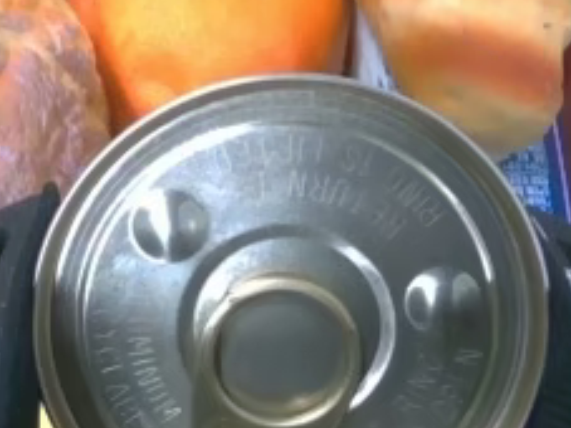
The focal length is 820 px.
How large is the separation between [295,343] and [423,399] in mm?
19

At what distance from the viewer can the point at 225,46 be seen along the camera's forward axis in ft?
0.587

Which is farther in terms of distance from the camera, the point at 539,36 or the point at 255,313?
the point at 539,36

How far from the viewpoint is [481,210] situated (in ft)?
0.347

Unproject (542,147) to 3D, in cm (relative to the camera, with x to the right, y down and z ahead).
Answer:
(5.6, -1.4, 18.7)

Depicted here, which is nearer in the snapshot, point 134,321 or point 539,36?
point 134,321

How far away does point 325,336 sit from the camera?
0.100 metres

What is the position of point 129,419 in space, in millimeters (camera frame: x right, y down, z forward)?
(-20, 27, 104)

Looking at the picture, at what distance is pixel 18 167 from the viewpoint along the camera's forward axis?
141mm

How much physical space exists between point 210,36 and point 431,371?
10.0 centimetres

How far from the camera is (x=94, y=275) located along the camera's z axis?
10.4cm

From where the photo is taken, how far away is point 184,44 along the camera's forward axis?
178 mm

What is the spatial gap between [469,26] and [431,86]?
0.013m

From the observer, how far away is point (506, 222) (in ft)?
0.348

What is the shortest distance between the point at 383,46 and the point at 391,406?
0.093 meters

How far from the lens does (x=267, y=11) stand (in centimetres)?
18.2
